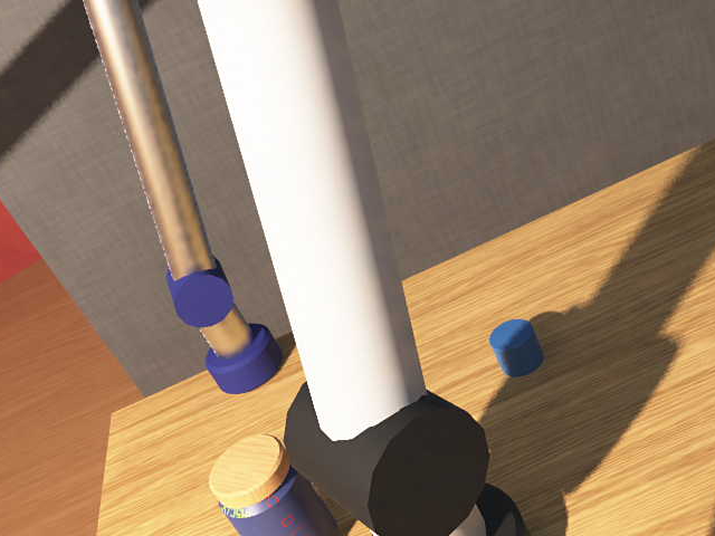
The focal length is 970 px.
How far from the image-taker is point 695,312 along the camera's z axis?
74.4 centimetres

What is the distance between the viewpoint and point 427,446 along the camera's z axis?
0.531 m

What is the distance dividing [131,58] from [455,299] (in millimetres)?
352

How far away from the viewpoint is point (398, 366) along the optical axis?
0.525m

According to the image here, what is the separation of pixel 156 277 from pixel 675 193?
1.771 feet

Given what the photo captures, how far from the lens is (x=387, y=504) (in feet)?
1.722

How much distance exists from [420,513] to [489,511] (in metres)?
0.100

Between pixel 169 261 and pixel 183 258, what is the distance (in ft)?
0.057

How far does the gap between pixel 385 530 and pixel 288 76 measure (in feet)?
0.820

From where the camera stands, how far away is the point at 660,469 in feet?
2.092

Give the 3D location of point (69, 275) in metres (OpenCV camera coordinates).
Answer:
(-0.303, 0.008, 1.033)

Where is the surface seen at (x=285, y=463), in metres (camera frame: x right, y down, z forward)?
(-0.049, 0.134, 0.665)

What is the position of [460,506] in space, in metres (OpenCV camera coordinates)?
(0.060, 0.138, 0.557)

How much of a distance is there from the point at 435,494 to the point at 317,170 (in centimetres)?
19.9

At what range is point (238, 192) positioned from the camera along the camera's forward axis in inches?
39.92

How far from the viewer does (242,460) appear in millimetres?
675

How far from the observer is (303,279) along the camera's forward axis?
1.635 ft

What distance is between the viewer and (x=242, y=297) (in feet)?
3.529
